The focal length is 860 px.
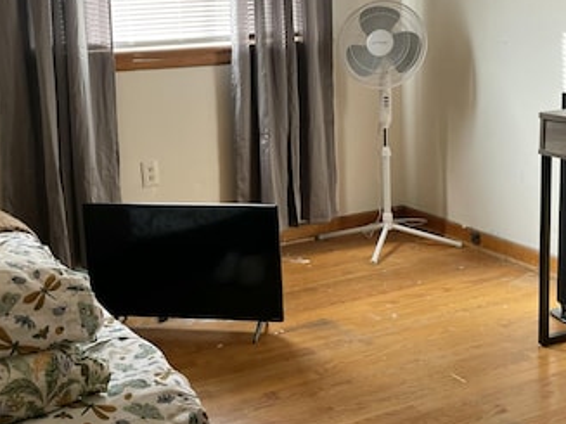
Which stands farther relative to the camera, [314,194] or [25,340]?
[314,194]

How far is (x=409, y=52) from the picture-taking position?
3719 mm

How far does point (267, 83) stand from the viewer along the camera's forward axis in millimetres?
3764

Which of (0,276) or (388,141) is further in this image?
(388,141)

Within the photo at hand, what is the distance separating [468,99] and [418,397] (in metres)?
1.76

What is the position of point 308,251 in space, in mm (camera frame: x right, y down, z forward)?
(121, 182, 4026)

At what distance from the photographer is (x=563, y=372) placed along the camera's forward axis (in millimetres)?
2727

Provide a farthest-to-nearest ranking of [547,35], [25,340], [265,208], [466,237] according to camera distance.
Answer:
[466,237] → [547,35] → [265,208] → [25,340]

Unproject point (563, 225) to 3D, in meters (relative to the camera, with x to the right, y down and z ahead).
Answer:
(0.98, 0.05, 3.02)

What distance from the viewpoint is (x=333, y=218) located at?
4.23 m

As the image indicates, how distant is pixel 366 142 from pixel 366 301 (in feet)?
3.74

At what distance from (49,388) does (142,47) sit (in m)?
2.31

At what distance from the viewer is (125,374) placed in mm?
1747

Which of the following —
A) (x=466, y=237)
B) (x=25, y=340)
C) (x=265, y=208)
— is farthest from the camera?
(x=466, y=237)

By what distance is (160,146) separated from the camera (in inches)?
148

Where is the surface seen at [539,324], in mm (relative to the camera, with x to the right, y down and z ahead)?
(895, 390, 3040)

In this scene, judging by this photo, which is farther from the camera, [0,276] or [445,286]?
[445,286]

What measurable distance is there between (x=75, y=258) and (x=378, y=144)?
1.62 m

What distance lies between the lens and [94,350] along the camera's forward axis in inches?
72.5

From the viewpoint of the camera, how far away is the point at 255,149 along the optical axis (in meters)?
3.88

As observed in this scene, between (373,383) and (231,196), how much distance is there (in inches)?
58.4

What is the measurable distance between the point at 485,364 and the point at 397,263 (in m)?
1.05

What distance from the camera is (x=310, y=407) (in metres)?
2.57
